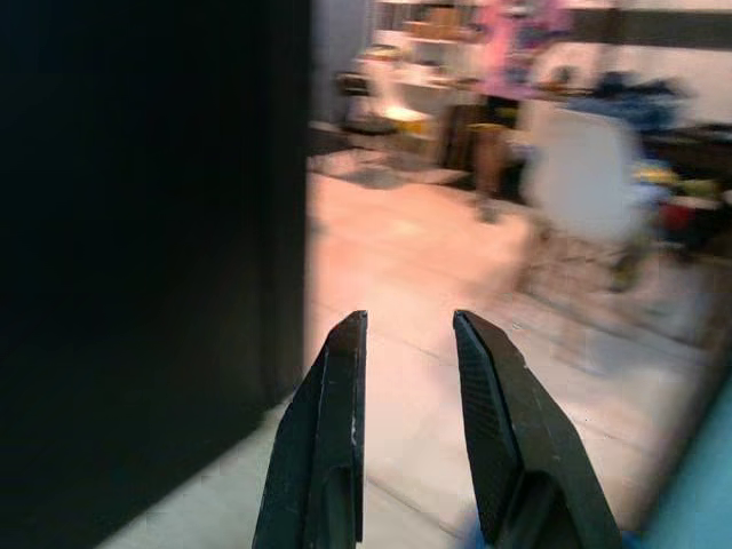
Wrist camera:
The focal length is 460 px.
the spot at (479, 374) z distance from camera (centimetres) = 9.0
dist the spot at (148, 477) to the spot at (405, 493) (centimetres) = 50.4
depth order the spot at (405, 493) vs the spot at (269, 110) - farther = spot at (405, 493)
